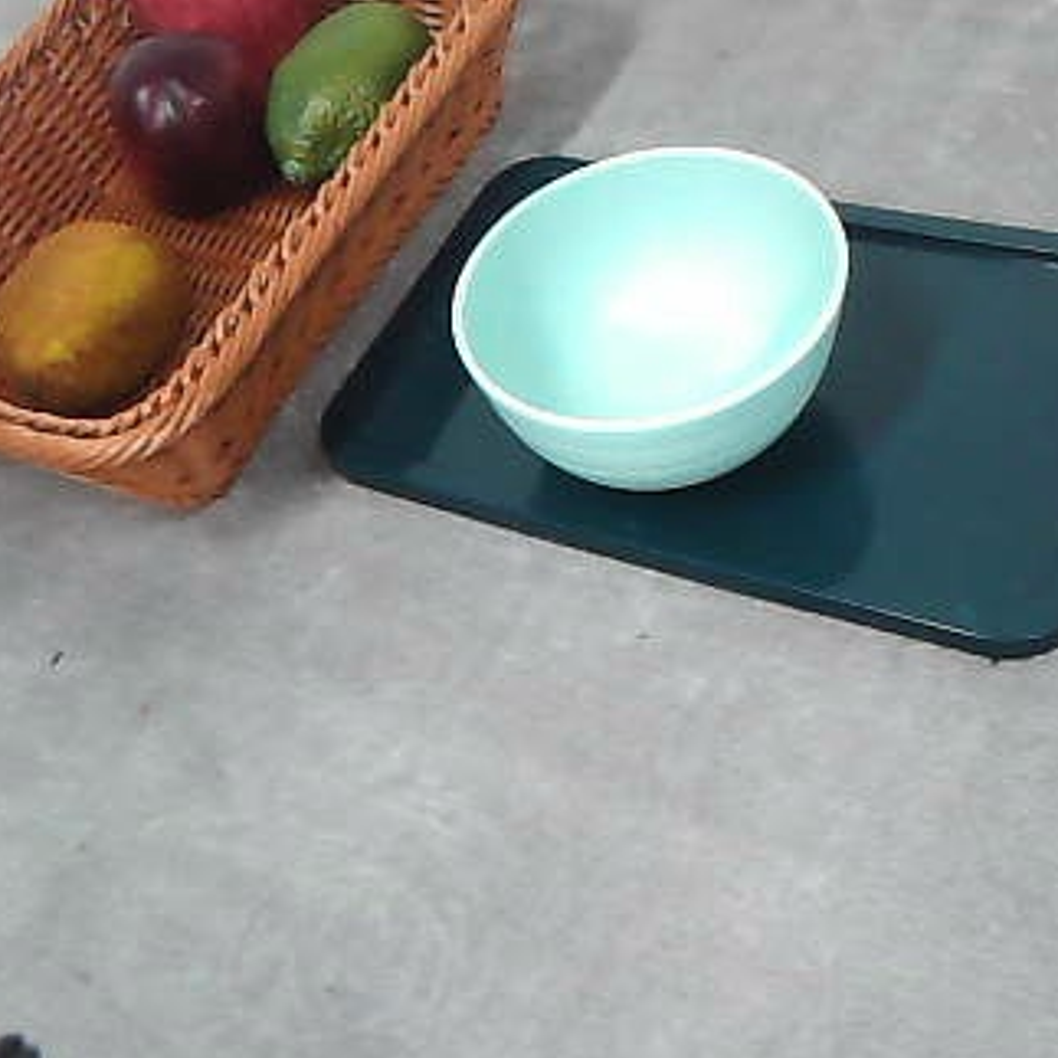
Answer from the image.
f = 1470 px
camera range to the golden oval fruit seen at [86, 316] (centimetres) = 49
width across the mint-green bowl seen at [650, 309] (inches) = 5
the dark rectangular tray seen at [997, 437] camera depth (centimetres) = 46
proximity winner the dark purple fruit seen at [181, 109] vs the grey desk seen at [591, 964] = grey desk
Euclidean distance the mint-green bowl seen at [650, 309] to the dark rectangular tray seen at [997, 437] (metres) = 0.12
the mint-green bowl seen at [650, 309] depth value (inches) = 19
